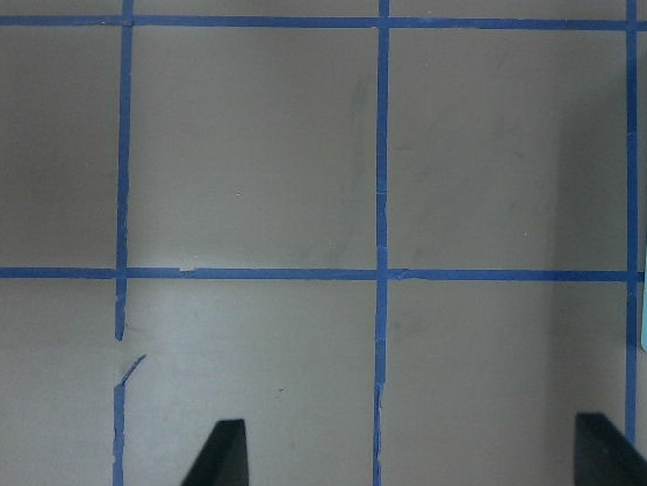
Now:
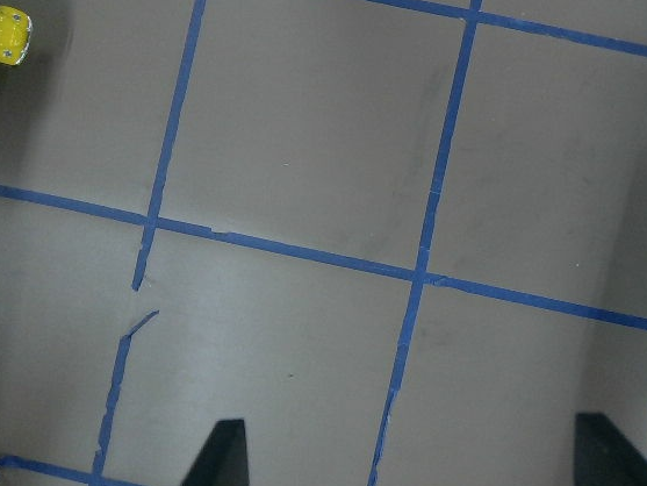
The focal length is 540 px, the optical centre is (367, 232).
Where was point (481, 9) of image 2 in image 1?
[390, 15]
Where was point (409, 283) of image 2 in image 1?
[374, 282]
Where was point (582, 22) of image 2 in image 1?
[486, 9]
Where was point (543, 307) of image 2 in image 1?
[501, 279]
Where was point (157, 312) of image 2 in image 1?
[144, 356]
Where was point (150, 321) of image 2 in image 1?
[139, 366]
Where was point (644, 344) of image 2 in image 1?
[600, 295]
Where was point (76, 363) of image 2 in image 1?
[77, 420]
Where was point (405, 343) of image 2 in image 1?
[382, 338]
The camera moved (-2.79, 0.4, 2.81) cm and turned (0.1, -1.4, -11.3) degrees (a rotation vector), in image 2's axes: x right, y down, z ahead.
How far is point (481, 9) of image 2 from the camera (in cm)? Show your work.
In image 1: (390, 15)
Lens distortion: small
Corrected for the turn = (390, 15) rotated by (-0.1, 1.4, 11.3) degrees = (445, 26)
Shift in x = 445 - 481 = -36 px
Pixels from centre = 445 - 367 = 78 px
Depth = (focal length * move right - pixels from centre * move ahead) / shift = (540 * (-2.79) - 78 * 2.81) / (-36) = (-1506.6 - 219.18) / (-36) = -1725.78 / (-36) = 47.9 cm
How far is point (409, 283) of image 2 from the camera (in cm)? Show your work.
In image 1: (374, 282)
Lens distortion: small
Corrected for the turn = (374, 282) rotated by (-0.1, 1.4, 11.3) degrees = (377, 285)
Shift in x = 377 - 409 = -32 px
Pixels from centre = 377 - 367 = 10 px
Depth = (focal length * move right - pixels from centre * move ahead) / shift = (540 * (-2.79) - 10 * 2.81) / (-32) = (-1506.6 - 28.1) / (-32) = -1534.7 / (-32) = 48.0 cm
